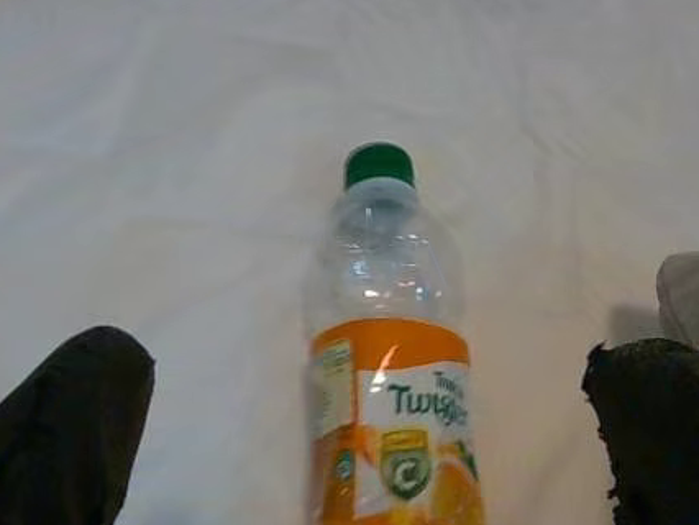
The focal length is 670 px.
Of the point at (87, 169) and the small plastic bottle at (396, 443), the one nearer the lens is the small plastic bottle at (396, 443).
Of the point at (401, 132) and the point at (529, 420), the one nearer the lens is the point at (529, 420).
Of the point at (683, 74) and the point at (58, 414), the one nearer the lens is the point at (58, 414).
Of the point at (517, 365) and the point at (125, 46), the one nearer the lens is the point at (517, 365).
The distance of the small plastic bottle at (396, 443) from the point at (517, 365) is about 9.2 cm.
